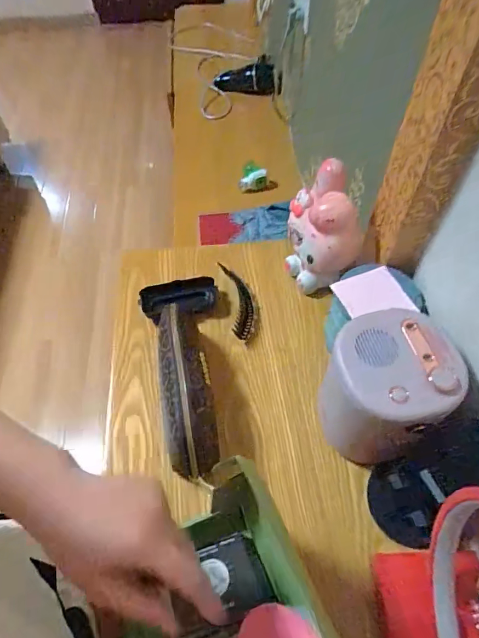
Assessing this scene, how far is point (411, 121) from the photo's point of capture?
446mm

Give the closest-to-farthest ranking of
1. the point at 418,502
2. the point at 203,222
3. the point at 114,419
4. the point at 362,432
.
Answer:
the point at 418,502 → the point at 362,432 → the point at 114,419 → the point at 203,222

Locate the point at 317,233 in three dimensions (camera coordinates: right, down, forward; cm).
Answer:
(9.9, -10.9, 55.1)

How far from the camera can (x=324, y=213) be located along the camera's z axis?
528 millimetres

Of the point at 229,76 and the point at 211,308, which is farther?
the point at 229,76

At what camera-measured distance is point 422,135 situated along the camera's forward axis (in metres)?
0.430

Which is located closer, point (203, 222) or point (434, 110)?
point (434, 110)

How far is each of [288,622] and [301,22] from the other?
1196mm

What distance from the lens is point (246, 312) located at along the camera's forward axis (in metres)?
0.629

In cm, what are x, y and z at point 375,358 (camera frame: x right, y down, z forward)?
(13.2, 3.8, 41.5)

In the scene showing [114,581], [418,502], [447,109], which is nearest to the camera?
[114,581]

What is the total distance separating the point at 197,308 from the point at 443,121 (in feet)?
1.271

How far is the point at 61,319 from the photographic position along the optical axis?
1.745m

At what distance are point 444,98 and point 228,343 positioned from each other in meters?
0.370

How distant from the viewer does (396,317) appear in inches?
17.23

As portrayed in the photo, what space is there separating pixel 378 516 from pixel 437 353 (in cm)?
20.0

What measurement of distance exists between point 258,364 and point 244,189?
2.405 feet

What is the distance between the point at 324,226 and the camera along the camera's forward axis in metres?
0.538

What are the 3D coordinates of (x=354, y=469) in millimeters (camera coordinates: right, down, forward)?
(136, 177, 505)

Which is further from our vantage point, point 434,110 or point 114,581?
point 434,110

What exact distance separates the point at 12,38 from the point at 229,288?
196.0 centimetres

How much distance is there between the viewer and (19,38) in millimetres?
1894

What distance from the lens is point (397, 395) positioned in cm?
38.9
